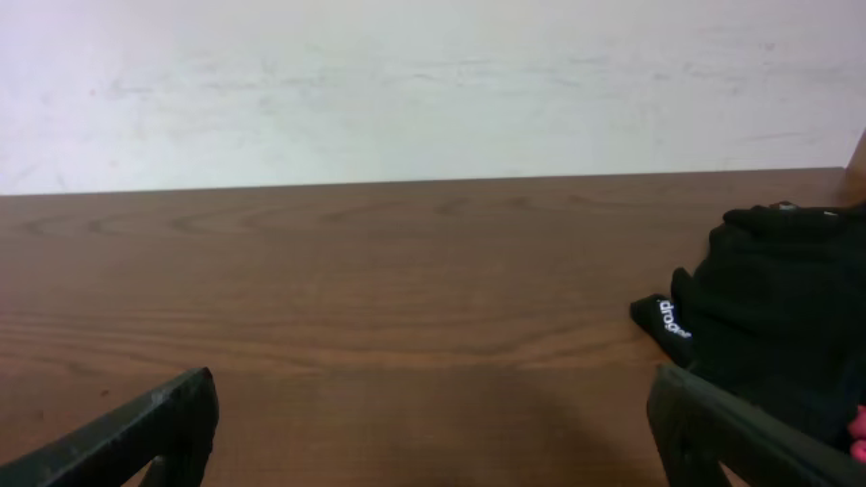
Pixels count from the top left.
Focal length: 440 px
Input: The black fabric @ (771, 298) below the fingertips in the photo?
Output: No.
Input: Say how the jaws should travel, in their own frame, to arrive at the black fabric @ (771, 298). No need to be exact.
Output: The fingertips will meet the black fabric @ (771, 298) after a gripper-frame move of 9 in to the right, 4 in down and 8 in forward.
